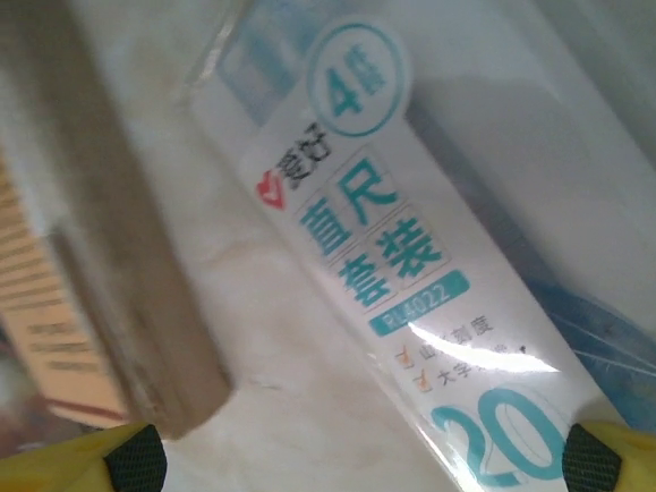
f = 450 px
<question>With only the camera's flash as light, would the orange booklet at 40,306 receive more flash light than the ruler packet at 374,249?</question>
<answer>no</answer>
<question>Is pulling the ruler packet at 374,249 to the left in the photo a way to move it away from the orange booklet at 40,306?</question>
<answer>no</answer>
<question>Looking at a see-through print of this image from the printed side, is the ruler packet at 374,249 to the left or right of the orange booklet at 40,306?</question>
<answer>right</answer>
